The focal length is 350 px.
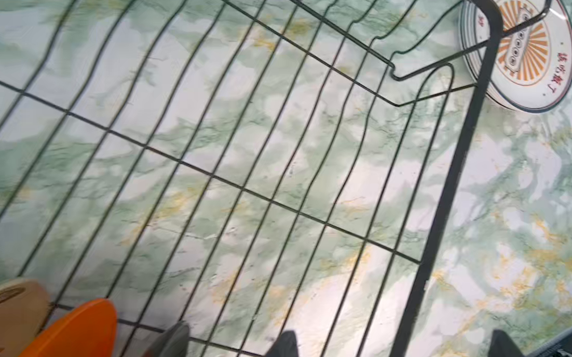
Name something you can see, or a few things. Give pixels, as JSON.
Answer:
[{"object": "orange sunburst", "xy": [519, 42]}, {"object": "rim wire", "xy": [441, 205]}]

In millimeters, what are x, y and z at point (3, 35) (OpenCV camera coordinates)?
(-196, -100, 322)

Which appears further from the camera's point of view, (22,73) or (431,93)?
(431,93)

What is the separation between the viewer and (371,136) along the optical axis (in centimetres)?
36.4

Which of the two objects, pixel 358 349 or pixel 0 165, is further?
pixel 358 349

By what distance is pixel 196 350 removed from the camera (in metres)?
0.34

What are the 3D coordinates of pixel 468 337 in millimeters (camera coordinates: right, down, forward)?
(215, 179, 385)

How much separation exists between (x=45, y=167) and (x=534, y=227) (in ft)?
1.68

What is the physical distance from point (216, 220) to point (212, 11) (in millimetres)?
176

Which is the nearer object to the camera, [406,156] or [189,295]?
[189,295]

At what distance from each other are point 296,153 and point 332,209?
0.210 ft

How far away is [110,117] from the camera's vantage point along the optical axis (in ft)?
1.08

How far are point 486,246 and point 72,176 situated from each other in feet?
1.36

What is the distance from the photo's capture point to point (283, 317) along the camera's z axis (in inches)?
13.80

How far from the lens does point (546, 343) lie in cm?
40.5

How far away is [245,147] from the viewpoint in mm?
344

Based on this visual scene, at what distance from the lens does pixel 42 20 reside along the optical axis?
1.065 ft

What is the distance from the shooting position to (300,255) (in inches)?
13.88
